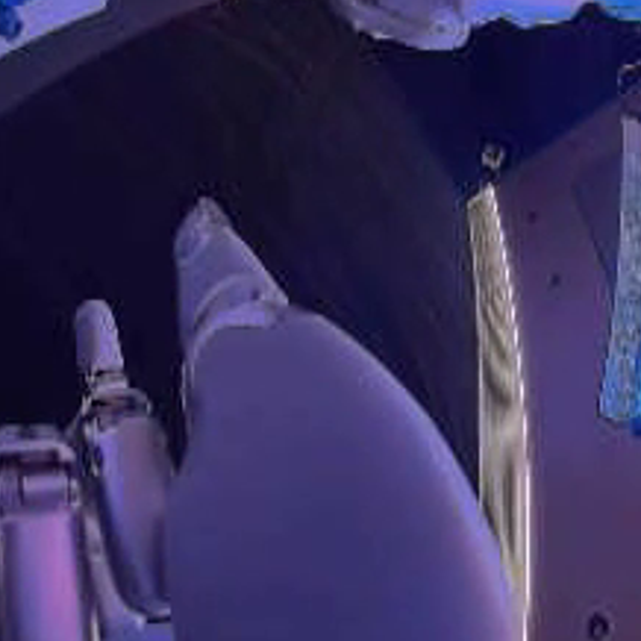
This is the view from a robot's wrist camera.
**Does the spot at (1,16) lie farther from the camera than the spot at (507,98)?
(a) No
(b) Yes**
a

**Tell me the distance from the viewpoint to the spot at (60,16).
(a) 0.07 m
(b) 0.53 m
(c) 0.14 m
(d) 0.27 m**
d

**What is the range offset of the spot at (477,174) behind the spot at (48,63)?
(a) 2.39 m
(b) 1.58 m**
a

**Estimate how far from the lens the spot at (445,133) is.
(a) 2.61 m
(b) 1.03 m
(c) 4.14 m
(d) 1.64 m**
a

